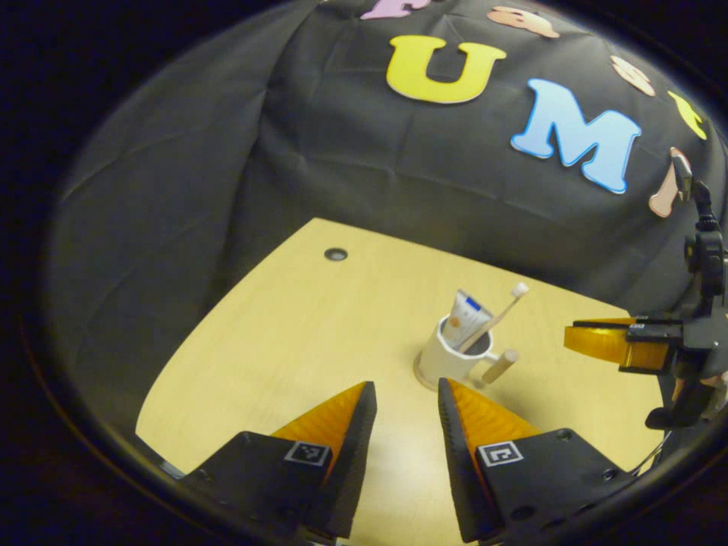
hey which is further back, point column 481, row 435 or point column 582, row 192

point column 582, row 192

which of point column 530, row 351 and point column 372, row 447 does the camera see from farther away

point column 530, row 351

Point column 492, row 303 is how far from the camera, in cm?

49.4

